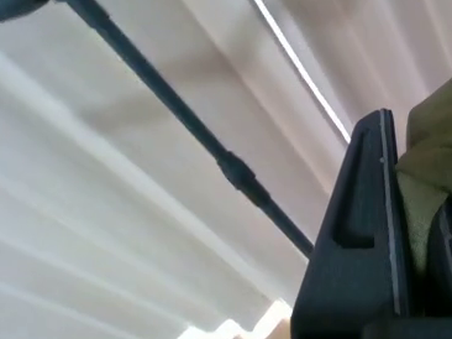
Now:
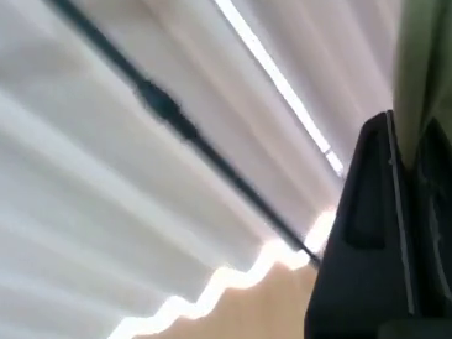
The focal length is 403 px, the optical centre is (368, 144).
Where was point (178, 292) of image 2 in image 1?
[235, 316]
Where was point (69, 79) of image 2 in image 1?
[162, 128]
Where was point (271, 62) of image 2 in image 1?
[338, 117]
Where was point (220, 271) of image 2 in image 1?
[276, 304]
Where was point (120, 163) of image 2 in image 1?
[197, 199]
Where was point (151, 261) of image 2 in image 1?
[215, 285]
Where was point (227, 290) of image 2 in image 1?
[282, 321]
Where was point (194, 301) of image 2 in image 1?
[252, 326]
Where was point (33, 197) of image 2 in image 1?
[124, 222]
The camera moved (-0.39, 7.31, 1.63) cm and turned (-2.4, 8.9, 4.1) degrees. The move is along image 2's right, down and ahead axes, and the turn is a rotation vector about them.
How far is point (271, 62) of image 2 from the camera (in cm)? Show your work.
In image 1: (338, 117)
Lens distortion: small
Without the rotation = (338, 117) rotated by (2.4, -8.9, -4.1) degrees = (271, 104)
Shift in y = 104 - 62 = 42 px
Pixels from centre = 104 - 144 = -40 px
Depth = (focal length × move down - pixels from centre × move ahead) / shift = (403 × 7.31 - (-40) × 1.63) / 42 = (2945.93 - (-65.2)) / 42 = 3011.13 / 42 = 71.7 cm
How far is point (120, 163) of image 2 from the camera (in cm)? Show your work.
In image 1: (197, 199)
Lens distortion: small
Without the rotation = (197, 199) rotated by (2.4, -8.9, -4.1) degrees = (123, 201)
Shift in y = 201 - 163 = 38 px
Pixels from centre = 201 - 144 = 57 px
Depth = (focal length × move down - pixels from centre × move ahead) / shift = (403 × 7.31 - 57 × 1.63) / 38 = (2945.93 - 92.91) / 38 = 2853.02 / 38 = 75.1 cm
